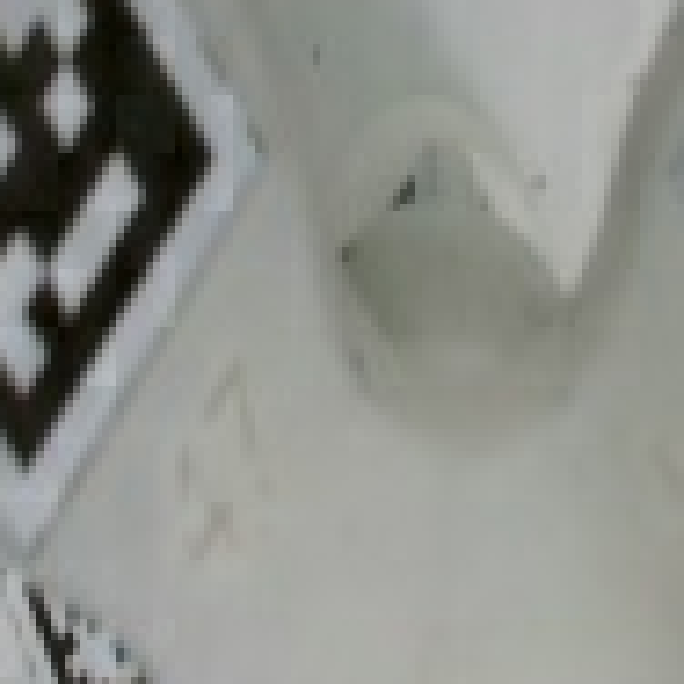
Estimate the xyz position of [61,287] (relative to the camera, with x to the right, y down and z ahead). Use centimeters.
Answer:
(-1.9, -0.2, 7.9)

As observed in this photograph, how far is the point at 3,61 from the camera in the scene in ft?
0.25

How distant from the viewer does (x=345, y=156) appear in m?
0.19

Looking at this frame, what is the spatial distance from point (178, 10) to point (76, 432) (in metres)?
0.02

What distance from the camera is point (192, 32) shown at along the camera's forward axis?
76 millimetres

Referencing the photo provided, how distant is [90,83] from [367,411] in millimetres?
22

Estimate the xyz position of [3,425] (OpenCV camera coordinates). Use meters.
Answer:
(-0.023, 0.003, 0.081)

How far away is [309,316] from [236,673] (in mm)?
16

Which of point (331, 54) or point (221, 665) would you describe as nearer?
point (221, 665)

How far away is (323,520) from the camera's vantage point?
8.1cm

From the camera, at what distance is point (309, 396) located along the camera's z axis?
0.08 m

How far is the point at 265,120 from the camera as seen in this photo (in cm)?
7.7

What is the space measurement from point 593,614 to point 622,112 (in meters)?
0.11

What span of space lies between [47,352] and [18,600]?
12.8 centimetres

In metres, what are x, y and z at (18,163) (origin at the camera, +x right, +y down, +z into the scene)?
(-0.021, -0.007, 0.078)

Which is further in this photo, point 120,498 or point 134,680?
point 134,680

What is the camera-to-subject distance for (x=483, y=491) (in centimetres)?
8.1

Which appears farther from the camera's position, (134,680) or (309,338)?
(134,680)

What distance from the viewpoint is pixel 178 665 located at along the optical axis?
3.29 inches

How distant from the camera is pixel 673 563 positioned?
0.08 meters
